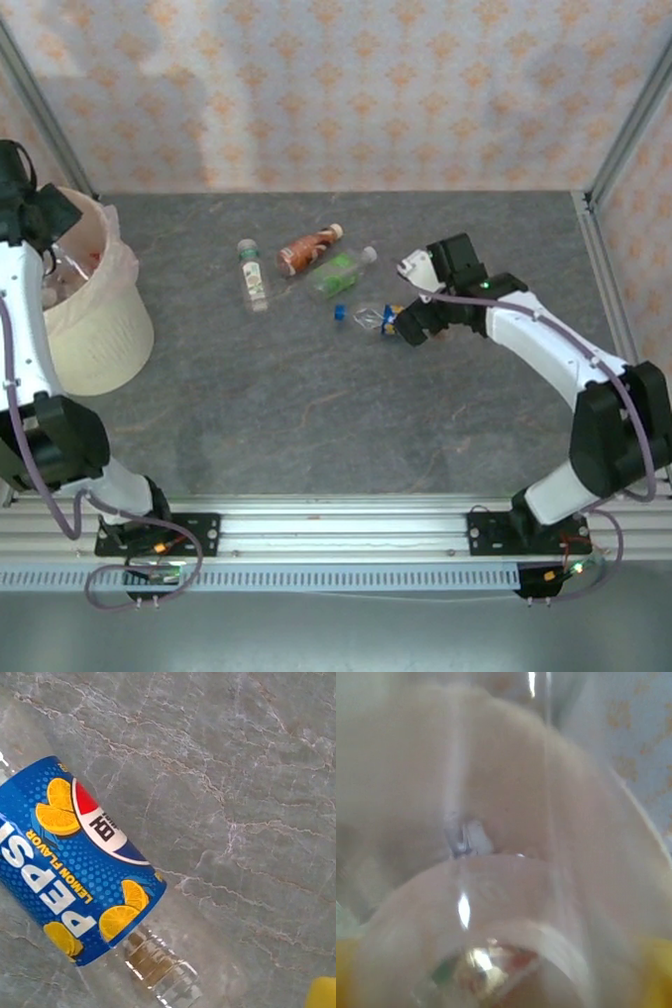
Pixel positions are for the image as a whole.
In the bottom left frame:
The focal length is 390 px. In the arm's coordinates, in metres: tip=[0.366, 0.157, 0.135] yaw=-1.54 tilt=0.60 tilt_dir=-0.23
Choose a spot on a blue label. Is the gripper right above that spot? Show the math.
Blue label: pixel (56, 875)
Where the gripper would land: (90, 956)
Offset right in the picture ~ -0.015 m
Offset up in the picture ~ 0.032 m
Picture right, in the arm's axes = (cos(yaw), sin(yaw)) = (cos(-1.54), sin(-1.54)) = (0.031, -1.000)
Picture up, in the arm's axes = (-sin(yaw), cos(yaw)) = (1.000, 0.031)
Move = offset right * picture right + offset up * picture up = -0.015 * (0.031, -1.000) + 0.032 * (1.000, 0.031) = (0.032, 0.016) m
Target = tip + move = (0.366, 0.157) + (0.032, 0.016) = (0.398, 0.173) m
Length of the move = sqrt(0.032**2 + 0.016**2) = 0.036 m
Lined up (within 0.02 m)? 0.036 >= 0.02, so no
